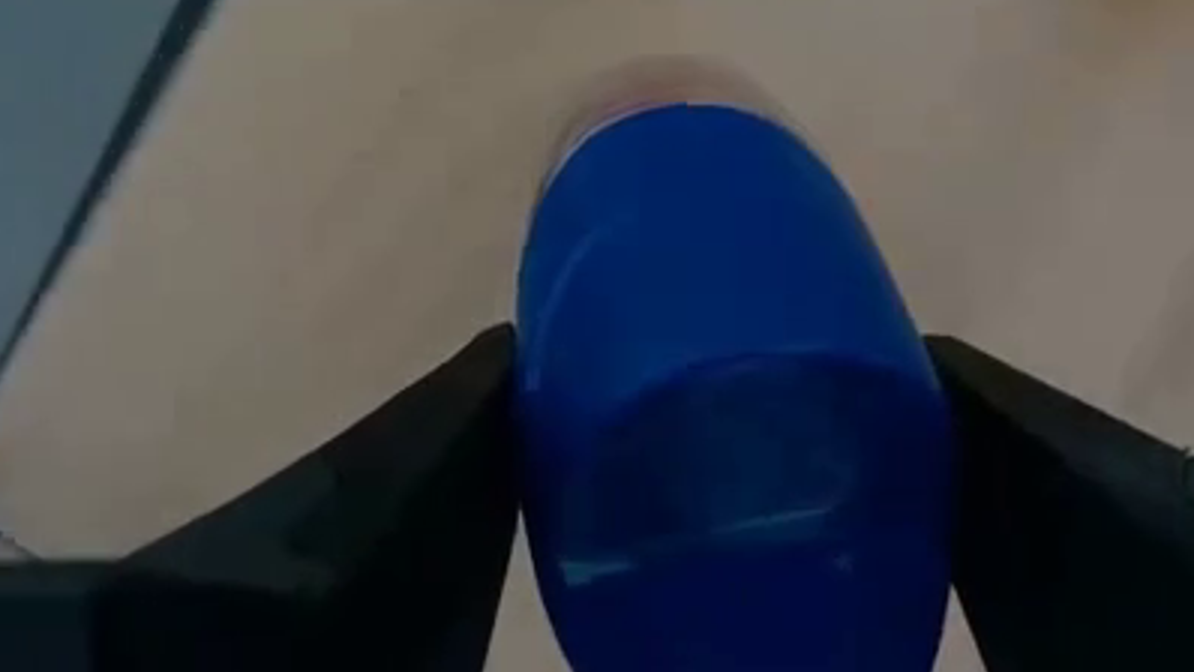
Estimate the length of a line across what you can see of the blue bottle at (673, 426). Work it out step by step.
Actual size ≈ 3.8 cm
Opposite edges: (520, 426), (952, 426)
Size in the image = 952 - 520 = 432 px
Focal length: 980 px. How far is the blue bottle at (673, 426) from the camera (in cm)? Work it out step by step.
Depth = focal length × actual size / size in the image = 980 × 3.8 / 432 = 8.6 cm
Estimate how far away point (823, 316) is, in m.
0.083
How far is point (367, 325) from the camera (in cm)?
19.4
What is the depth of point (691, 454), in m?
0.080
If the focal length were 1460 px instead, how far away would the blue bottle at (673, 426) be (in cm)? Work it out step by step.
Depth = focal length × actual size / size in the image = 1460 × 3.8 / 432 = 12.8 cm
